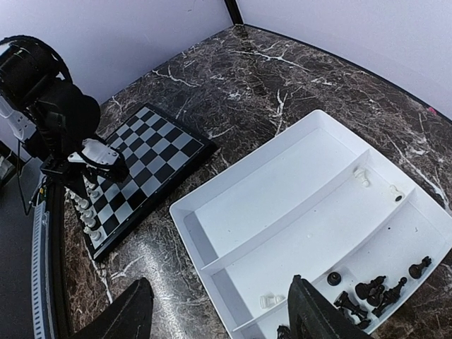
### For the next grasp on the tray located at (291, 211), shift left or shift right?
right

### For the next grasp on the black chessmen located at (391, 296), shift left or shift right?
right

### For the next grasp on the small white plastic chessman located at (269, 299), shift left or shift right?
right

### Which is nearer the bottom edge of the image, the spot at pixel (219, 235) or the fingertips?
the fingertips

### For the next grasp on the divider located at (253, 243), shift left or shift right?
right

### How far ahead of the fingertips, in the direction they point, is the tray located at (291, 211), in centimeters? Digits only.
16.8

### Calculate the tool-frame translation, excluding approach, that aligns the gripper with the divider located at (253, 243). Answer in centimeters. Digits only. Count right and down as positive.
[3.9, 11.2]

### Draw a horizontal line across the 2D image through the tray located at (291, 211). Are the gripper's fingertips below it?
yes

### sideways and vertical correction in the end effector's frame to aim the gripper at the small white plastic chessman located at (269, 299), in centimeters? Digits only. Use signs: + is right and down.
[5.5, 14.7]

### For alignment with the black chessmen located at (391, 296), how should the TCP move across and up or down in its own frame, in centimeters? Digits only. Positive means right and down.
[17.6, 10.8]

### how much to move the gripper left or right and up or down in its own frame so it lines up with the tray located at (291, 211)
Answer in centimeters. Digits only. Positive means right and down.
[8.5, 7.8]

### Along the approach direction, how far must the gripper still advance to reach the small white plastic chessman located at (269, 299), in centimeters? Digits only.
9.2

